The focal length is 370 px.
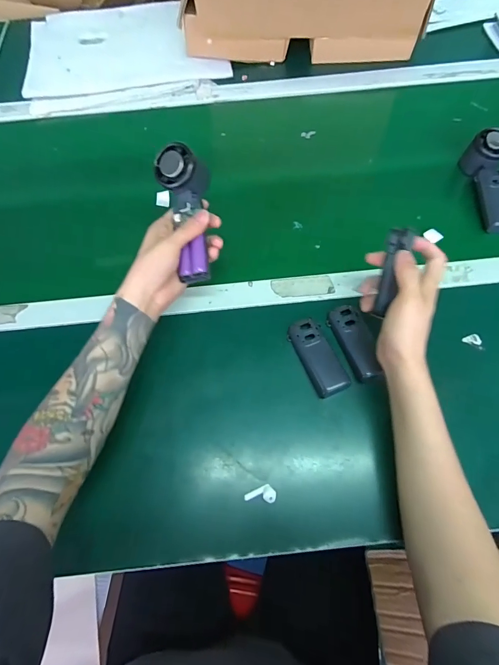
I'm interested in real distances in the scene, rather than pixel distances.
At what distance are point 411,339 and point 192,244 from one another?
27.3 centimetres

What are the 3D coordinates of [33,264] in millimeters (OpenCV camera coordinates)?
(-422, -133, 715)

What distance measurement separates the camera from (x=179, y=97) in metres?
0.69

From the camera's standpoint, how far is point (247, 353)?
1.634 ft

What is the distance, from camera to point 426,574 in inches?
13.80

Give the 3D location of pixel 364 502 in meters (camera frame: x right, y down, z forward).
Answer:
(0.132, 0.194, 0.425)

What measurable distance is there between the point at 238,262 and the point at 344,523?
17.91 inches

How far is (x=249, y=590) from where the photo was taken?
655mm

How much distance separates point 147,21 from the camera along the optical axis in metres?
0.77

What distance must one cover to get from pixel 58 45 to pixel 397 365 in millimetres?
903

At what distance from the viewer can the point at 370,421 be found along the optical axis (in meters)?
0.46

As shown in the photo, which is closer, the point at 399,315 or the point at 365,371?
the point at 399,315

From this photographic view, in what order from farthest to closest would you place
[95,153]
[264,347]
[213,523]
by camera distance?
[95,153]
[264,347]
[213,523]

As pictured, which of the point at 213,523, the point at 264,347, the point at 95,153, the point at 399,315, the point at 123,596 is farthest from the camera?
the point at 95,153

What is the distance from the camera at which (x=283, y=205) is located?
0.66 meters

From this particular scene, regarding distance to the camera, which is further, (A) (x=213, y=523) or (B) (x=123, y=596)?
(B) (x=123, y=596)

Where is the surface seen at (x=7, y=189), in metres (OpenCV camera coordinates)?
(-0.449, -0.265, 0.676)

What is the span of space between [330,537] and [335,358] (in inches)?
8.03

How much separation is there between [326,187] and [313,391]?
14.64 inches

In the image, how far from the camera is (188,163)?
0.43 meters

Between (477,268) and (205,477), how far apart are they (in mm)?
472

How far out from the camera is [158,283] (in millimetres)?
434

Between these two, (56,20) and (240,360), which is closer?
(240,360)
